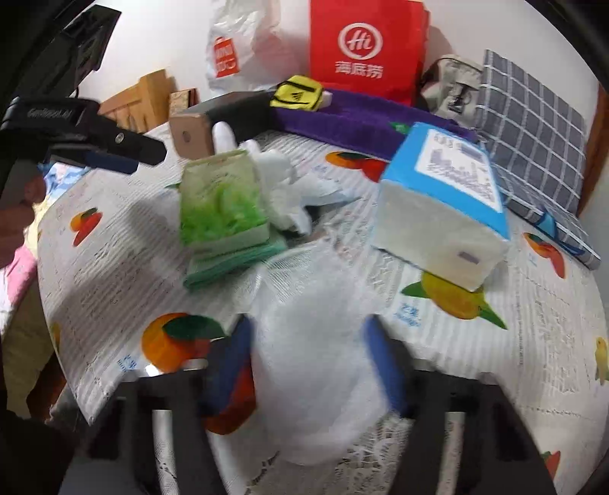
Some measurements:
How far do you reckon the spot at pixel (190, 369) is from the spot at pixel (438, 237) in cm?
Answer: 14.4cm
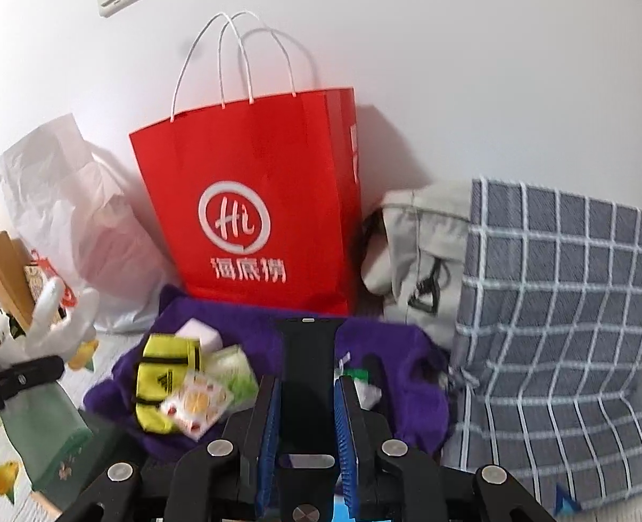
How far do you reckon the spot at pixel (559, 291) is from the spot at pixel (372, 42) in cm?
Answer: 32.6cm
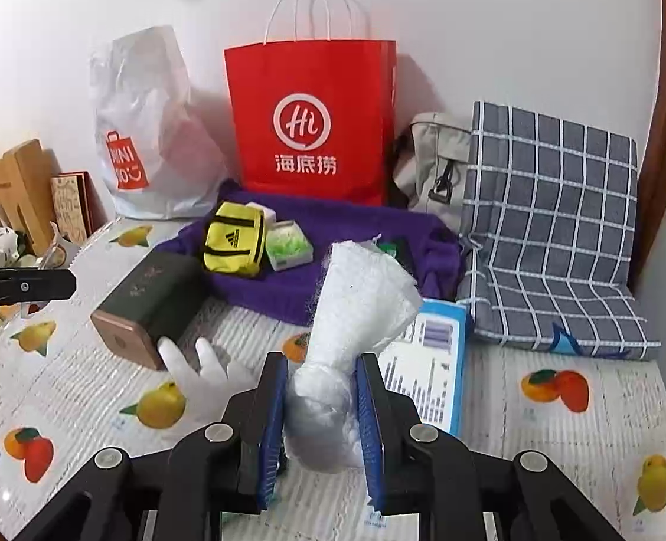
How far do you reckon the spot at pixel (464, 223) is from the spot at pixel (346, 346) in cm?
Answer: 35.6cm
